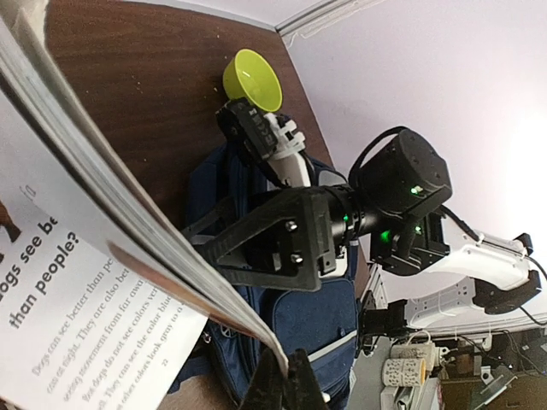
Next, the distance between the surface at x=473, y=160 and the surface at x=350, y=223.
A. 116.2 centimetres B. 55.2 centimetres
B
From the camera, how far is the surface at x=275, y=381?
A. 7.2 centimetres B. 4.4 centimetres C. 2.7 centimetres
A
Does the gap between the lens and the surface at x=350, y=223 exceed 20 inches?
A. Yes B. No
B
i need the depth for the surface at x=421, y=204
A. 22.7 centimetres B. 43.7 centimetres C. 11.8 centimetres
A
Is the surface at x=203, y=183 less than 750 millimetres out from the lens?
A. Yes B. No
A
